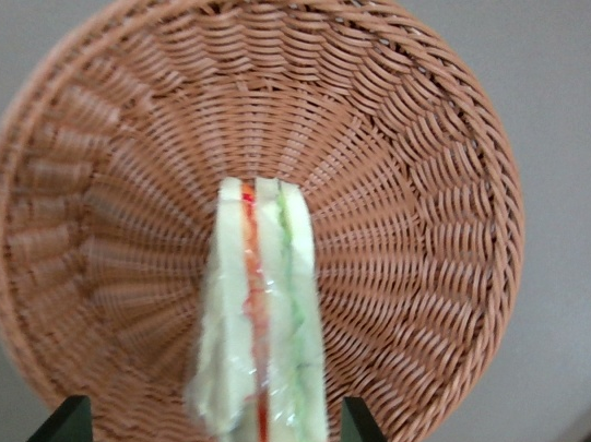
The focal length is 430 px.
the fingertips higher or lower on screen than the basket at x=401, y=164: Lower
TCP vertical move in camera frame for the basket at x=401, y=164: Up
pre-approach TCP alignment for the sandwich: Right by 1.6cm; up by 1.5cm
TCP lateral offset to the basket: Right by 10.4cm
